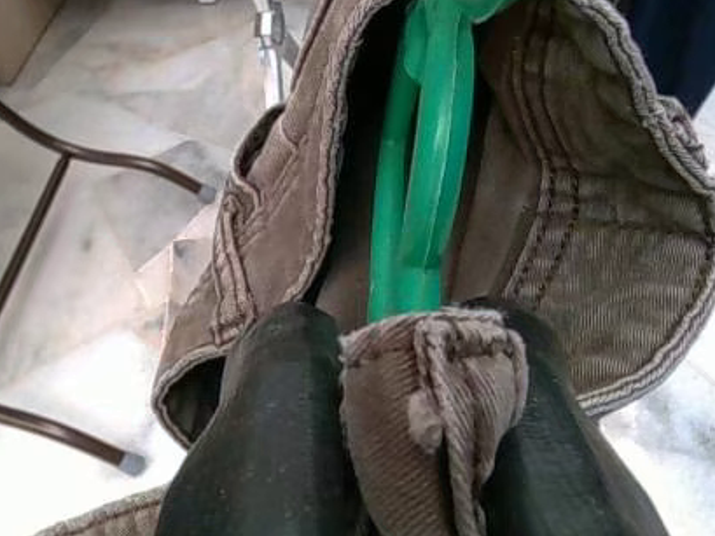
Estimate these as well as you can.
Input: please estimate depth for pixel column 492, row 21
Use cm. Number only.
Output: 9.8
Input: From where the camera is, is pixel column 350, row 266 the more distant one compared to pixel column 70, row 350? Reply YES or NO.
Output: NO.
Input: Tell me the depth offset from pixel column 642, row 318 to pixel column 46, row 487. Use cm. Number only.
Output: 69.4
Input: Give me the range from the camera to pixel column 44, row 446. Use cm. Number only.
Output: 83.7
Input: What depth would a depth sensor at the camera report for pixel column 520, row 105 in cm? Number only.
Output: 10.6
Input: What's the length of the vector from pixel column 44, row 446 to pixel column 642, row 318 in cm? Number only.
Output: 86.7
